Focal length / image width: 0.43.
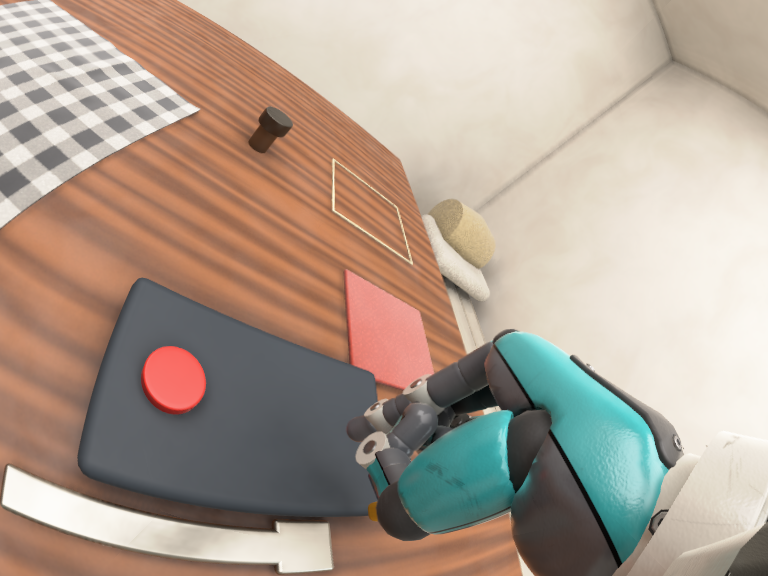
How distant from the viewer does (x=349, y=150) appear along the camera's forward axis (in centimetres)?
48.6

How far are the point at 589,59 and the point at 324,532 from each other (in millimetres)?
2278

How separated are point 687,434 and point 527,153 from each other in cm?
178.0

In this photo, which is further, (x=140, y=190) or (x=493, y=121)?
(x=493, y=121)

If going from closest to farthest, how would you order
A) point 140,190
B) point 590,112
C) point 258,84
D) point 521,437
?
point 521,437, point 140,190, point 258,84, point 590,112

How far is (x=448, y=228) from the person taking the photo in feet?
5.049

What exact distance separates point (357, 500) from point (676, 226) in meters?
1.728

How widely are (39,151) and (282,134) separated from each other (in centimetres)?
21.4

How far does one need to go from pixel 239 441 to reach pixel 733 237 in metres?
1.778

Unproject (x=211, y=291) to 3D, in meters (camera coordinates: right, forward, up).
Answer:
(-0.098, 0.171, -0.002)

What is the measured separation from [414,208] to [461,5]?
142.1cm

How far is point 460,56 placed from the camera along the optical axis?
4.520 ft

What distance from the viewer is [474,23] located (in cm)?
123.9

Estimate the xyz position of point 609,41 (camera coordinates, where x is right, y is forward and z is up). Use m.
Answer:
(1.341, 1.245, 1.466)

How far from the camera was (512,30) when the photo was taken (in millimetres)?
1261

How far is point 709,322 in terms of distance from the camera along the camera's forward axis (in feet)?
2.841

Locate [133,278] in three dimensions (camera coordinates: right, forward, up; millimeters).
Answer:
(-127, 135, 5)

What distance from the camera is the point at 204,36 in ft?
1.147

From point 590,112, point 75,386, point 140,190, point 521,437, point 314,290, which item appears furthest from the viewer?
point 590,112

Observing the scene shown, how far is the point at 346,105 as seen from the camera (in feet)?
5.036

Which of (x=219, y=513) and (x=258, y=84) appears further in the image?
(x=258, y=84)

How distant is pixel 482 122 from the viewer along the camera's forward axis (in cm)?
167.6

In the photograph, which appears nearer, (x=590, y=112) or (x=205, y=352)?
(x=205, y=352)
